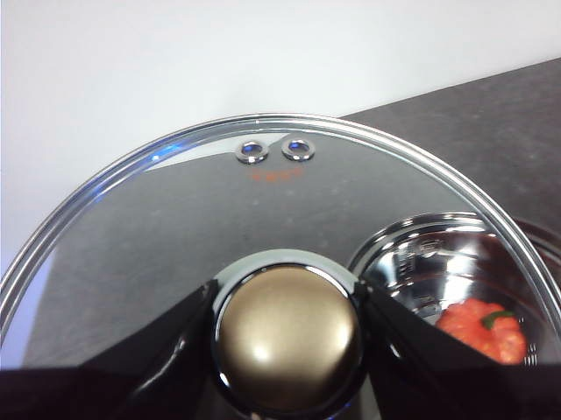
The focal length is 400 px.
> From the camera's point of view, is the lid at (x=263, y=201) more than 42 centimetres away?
Yes.
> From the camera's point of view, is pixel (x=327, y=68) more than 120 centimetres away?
No.
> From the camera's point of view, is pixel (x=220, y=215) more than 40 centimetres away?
Yes.
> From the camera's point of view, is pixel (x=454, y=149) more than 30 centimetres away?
Yes.
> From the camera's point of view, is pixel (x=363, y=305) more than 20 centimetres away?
No.
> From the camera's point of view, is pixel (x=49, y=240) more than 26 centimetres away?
No.
